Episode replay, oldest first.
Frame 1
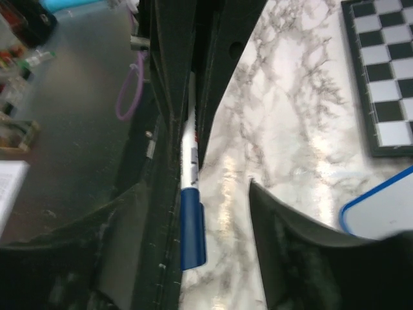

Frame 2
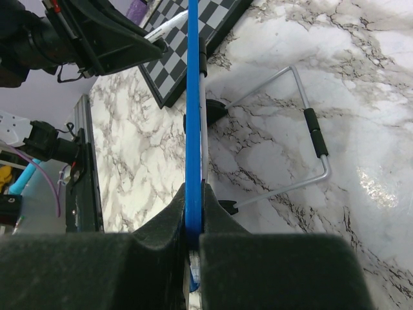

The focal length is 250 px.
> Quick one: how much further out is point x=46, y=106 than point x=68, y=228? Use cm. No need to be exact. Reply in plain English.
Approximately 28 centimeters.
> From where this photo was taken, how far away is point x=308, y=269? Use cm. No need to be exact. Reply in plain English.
About 3 centimeters.
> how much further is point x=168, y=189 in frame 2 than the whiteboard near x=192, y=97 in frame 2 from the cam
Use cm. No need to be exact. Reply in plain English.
I'd say 28 centimeters.
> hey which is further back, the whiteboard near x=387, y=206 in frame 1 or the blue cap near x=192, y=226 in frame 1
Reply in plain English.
The whiteboard is further.
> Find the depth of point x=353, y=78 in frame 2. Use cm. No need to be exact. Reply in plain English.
I'd say 25 centimeters.
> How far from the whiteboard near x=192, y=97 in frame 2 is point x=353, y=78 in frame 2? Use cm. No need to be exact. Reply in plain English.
approx 21 centimeters
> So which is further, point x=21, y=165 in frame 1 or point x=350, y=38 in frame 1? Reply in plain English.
Probably point x=21, y=165 in frame 1.
